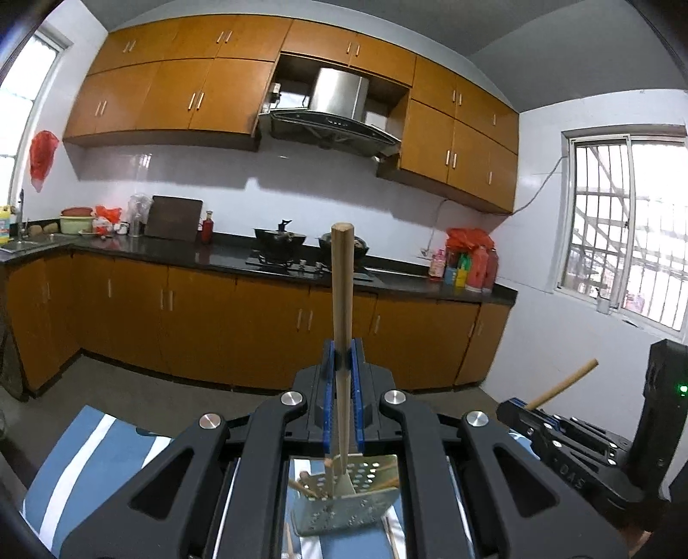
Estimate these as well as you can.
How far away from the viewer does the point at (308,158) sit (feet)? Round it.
~6 feet
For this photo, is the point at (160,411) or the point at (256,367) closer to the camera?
the point at (160,411)
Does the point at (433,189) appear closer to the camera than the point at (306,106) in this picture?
no
